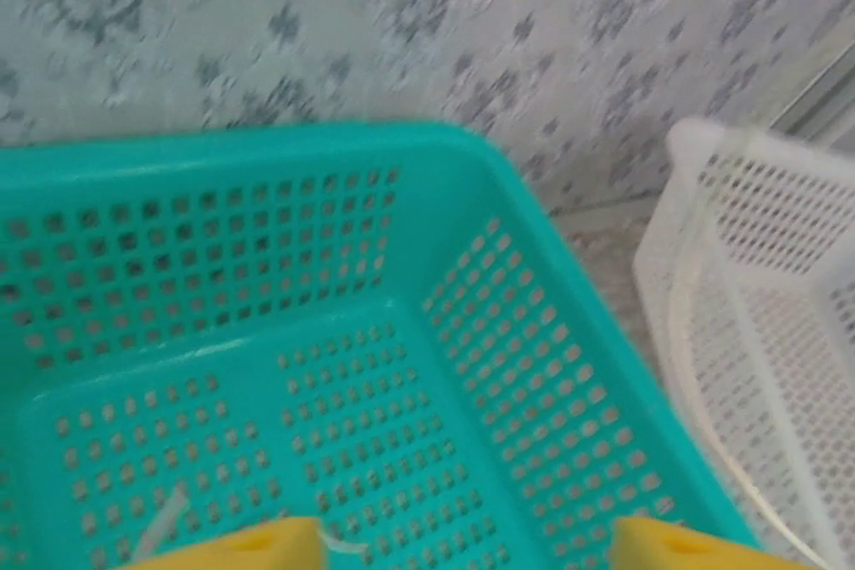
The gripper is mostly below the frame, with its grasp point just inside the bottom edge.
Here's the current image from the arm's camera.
Q1. Before grasping the teal basket at (341, 324), does the gripper need to go left?
A1. yes

Q2. What is the projected distance from the fingertips to the teal basket at (341, 324) along the approach direction? (Unit: millimetres) Leave out the unit.
A2. 214

